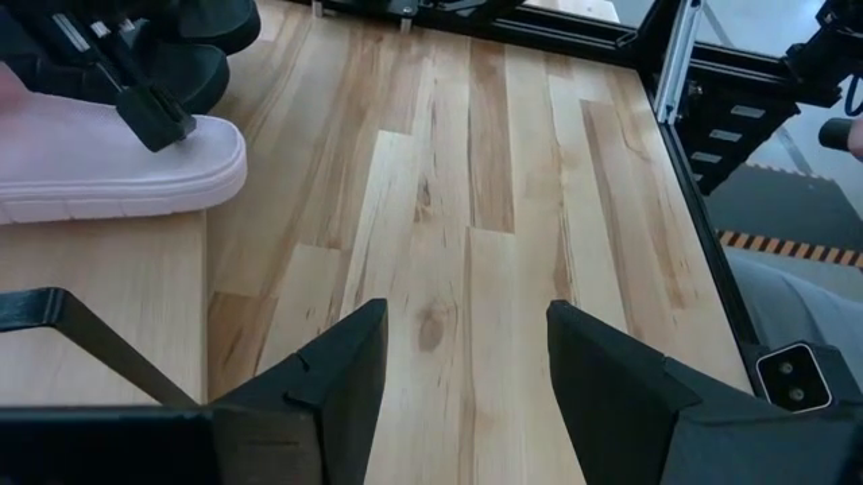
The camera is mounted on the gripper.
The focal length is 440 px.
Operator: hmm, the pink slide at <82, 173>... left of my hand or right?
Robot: left
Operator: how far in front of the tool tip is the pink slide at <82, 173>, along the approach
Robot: about 15.4 centimeters
